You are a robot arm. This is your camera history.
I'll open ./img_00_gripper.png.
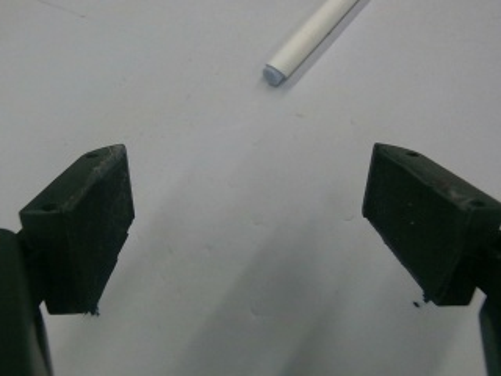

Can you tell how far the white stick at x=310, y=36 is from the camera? 17.9 centimeters
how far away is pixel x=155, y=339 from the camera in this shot 13.2 centimeters
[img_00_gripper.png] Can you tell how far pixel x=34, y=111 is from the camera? 20.6 centimeters
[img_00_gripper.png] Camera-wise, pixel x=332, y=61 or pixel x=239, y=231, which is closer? pixel x=239, y=231
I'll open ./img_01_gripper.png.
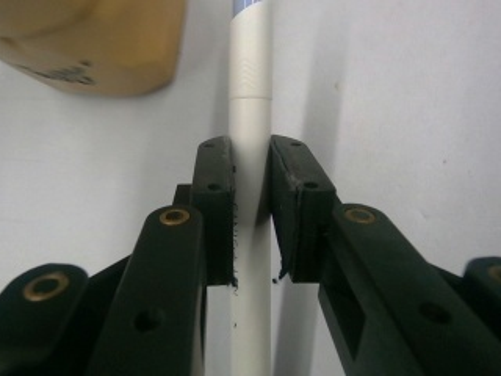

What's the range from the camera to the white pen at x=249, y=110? 9.3 centimeters
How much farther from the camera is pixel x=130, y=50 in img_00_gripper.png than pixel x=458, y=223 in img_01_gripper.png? 8.5 centimeters
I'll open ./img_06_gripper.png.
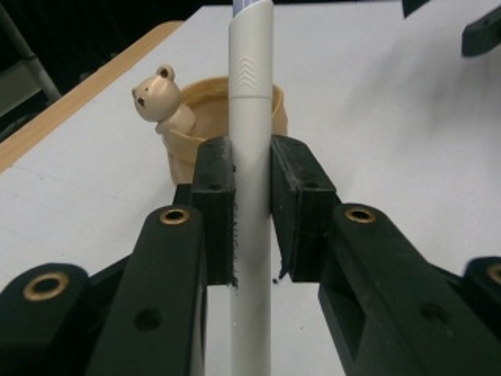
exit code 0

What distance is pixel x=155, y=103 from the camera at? 18.5 centimeters
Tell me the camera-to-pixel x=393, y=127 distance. 28.4 centimeters
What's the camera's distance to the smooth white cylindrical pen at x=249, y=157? 9.6 centimeters
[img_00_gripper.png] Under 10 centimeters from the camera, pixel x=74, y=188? yes
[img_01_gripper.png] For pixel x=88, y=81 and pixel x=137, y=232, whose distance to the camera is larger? pixel x=137, y=232
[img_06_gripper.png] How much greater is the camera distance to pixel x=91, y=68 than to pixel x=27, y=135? 159.0 centimeters
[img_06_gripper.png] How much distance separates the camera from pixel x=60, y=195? 29.3 centimeters
